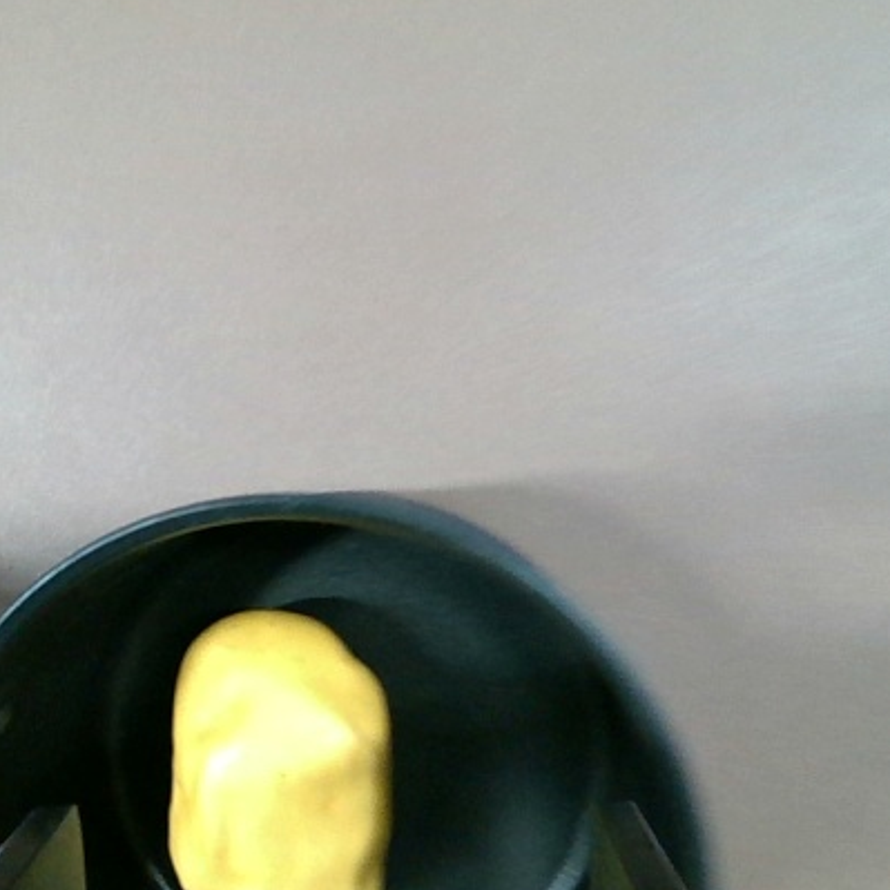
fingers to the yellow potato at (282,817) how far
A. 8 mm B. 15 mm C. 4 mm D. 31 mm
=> D. 31 mm
